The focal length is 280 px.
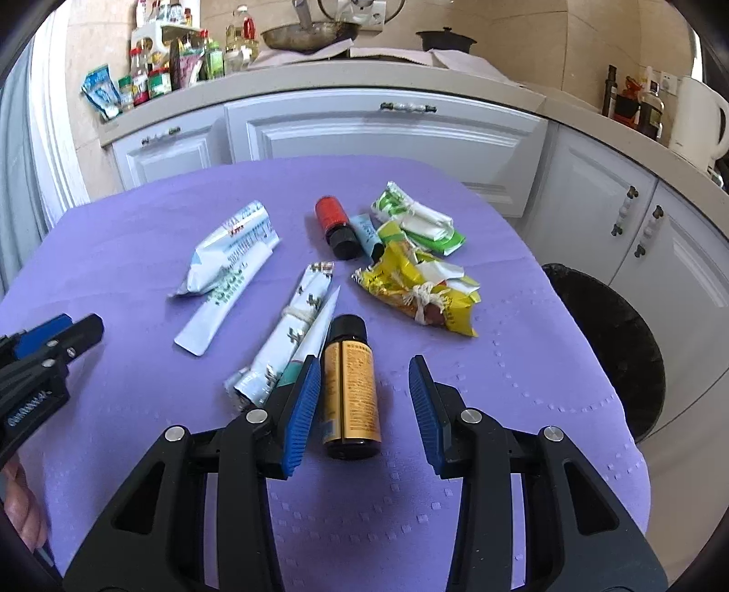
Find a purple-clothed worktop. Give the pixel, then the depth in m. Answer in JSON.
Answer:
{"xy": [136, 237], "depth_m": 0.243}

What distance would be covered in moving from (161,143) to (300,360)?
730 millimetres

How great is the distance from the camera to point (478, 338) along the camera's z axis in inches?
6.10

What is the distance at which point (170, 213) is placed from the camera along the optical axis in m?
0.280

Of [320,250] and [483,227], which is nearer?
[320,250]

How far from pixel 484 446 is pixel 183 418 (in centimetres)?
13.7

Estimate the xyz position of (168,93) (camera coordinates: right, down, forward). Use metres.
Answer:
(-0.511, -0.521, 0.448)

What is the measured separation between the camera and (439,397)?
0.088 metres

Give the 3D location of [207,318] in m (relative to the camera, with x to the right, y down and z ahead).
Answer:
(-0.097, 0.015, 0.153)

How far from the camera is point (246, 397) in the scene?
0.107 meters

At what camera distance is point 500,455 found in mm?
59

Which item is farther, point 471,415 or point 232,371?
point 232,371

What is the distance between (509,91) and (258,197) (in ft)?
2.100

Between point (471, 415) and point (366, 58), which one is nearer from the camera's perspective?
point (471, 415)

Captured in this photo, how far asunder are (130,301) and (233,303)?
0.104 m

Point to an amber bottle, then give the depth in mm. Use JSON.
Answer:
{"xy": [349, 387], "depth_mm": 112}

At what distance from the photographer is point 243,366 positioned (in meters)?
0.139

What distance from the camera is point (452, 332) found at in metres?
0.159

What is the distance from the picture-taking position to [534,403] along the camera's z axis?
4.79 inches

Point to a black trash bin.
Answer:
(611, 345)
